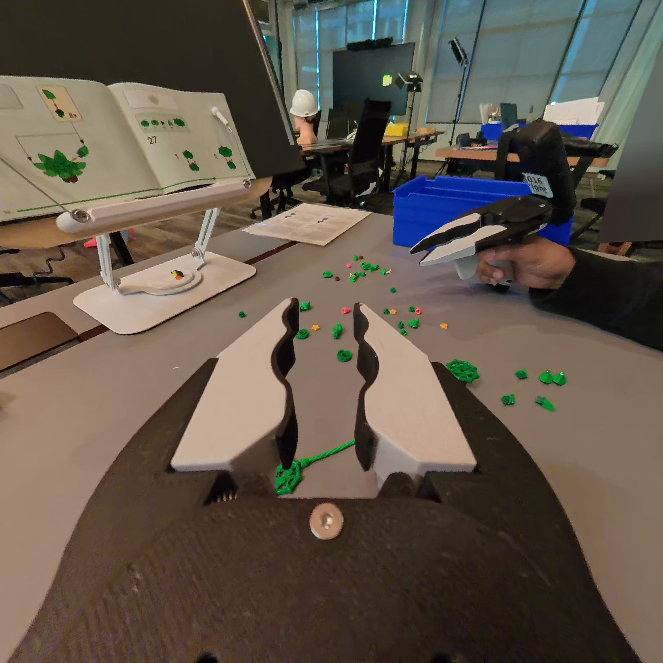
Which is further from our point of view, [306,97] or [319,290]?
[306,97]

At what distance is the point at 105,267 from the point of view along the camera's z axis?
0.354 m

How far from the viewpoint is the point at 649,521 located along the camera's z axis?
0.184 m

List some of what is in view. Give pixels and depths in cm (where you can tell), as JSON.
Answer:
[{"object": "open instruction booklet", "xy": [118, 143], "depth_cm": 27.9}, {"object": "white stand", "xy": [161, 287], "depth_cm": 40.9}, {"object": "grey tabletop", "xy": [107, 412], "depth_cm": 25.0}, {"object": "blue bin", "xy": [448, 211]}, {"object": "green round leaf plate", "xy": [462, 370]}]

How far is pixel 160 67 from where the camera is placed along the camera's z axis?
0.305m

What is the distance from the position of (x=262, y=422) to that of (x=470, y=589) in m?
0.052

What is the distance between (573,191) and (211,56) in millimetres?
466

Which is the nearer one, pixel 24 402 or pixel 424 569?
pixel 424 569

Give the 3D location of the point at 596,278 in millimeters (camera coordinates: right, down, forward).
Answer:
(329, -66, 345)

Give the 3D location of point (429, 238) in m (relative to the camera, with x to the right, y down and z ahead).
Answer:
(0.131, -0.125, 0.373)

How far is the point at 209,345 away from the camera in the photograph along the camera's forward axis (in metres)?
0.323

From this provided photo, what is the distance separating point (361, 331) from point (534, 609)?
96mm

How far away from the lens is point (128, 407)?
25.5cm

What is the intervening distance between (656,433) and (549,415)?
0.268ft

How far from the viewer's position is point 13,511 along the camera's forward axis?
18.7cm

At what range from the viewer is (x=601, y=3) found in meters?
4.051

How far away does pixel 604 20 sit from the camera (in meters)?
4.103

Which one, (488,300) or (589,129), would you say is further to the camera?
(589,129)
